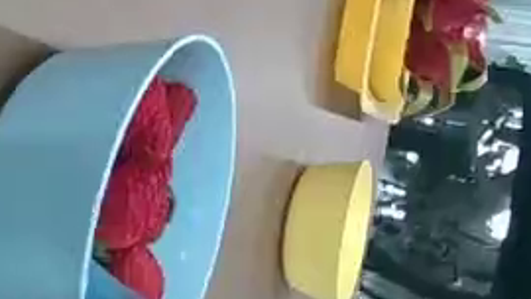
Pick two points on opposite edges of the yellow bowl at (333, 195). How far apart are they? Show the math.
Physical size ≈ 10.1 cm
Edges: (314, 297), (337, 163)
Apparent size = √((337 - 314)² + (297 - 163)²) = 136 px
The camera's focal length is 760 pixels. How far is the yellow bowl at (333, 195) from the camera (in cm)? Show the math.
Distance from the camera = focal length × physical size / apparent size = 760 × 10.1 / 136 = 56.4 cm
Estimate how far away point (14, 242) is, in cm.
19.4
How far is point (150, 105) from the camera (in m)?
0.23
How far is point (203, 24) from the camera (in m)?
0.37
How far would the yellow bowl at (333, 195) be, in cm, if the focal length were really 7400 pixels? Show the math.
Distance from the camera = focal length × physical size / apparent size = 7400 × 10.1 / 136 = 549.6 cm
